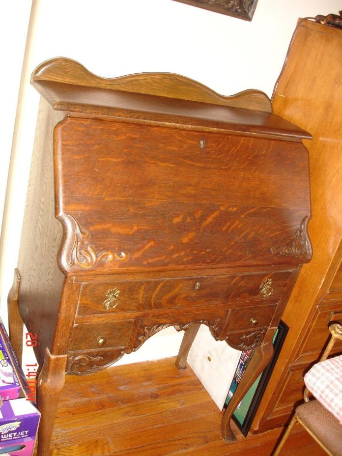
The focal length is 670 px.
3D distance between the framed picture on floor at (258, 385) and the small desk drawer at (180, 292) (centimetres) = 68
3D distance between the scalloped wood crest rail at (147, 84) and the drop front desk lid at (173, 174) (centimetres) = 42
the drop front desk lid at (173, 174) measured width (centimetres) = 75
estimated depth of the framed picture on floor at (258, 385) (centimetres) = 242
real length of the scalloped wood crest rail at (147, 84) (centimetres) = 76
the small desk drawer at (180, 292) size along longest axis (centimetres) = 60
